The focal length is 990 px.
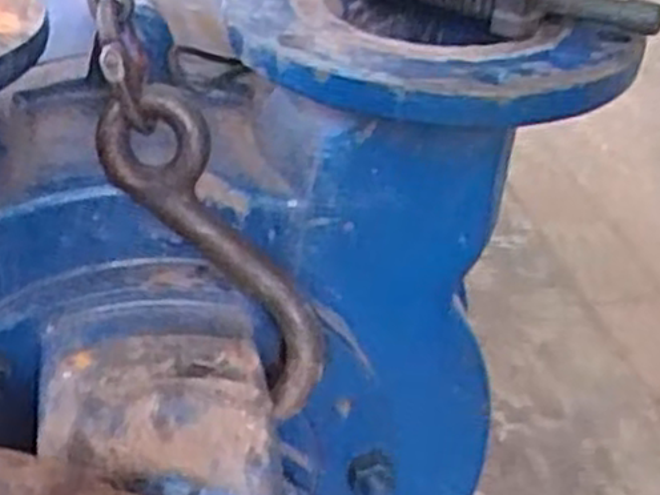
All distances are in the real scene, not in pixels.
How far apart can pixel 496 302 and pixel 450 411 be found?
659 millimetres

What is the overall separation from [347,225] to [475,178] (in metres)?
0.064

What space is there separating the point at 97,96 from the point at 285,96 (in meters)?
0.099

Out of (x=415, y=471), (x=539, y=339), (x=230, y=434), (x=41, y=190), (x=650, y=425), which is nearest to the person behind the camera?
(x=230, y=434)

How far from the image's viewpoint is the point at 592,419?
1.006 meters

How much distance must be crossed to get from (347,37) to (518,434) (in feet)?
2.079

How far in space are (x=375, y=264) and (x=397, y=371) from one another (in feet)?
0.239

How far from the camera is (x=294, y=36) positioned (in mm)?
435

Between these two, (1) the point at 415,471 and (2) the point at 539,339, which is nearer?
(1) the point at 415,471

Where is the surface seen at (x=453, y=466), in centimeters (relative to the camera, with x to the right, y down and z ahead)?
(7.1, 12.7, 58.3)

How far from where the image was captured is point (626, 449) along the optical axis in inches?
38.50

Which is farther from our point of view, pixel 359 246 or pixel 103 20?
pixel 359 246

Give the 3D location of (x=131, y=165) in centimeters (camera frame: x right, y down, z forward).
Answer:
(-8.8, -3.6, 43.2)

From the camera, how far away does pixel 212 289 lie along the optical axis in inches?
18.23

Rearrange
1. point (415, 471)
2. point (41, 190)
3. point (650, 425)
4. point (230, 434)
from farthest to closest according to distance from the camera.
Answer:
point (650, 425) → point (415, 471) → point (41, 190) → point (230, 434)

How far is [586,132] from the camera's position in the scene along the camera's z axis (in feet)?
5.675

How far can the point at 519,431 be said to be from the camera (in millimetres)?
985

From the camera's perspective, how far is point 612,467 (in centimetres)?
95.5

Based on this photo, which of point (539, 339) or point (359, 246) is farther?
point (539, 339)

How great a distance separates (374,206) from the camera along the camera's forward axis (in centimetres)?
48.1

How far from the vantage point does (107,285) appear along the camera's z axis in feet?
1.494

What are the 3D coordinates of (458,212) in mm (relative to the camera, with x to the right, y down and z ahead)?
(62, -17, 488)

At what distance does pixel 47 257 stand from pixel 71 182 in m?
0.036
